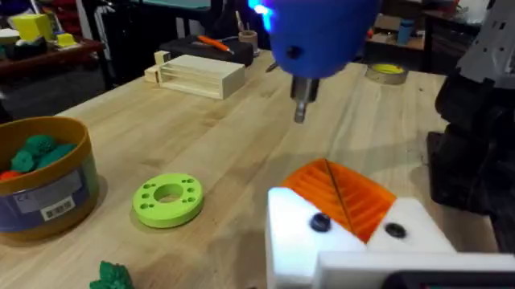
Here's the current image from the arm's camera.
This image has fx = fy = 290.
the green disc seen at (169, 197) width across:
87mm
